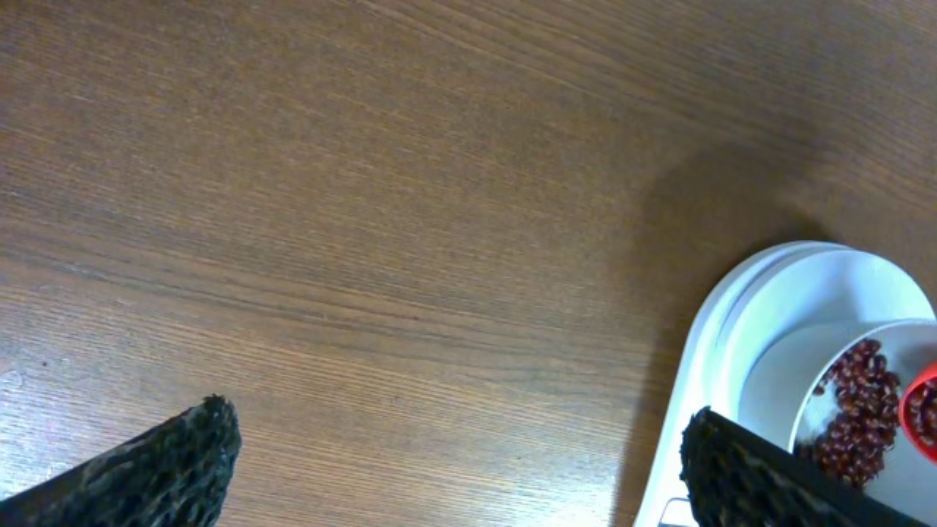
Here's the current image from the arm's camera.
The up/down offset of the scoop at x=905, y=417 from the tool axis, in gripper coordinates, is 11.2 centimetres down.
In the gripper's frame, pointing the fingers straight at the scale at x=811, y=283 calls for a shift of 18.5 centimetres to the right and 4.9 centimetres down.
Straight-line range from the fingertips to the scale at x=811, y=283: 24.5 centimetres.
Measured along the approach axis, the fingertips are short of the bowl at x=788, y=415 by 10.1 centimetres.
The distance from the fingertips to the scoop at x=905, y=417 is 28.4 centimetres.
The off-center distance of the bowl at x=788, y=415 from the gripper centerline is 15.3 centimetres to the right.
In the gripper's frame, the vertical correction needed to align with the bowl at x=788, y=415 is 9.2 centimetres down.
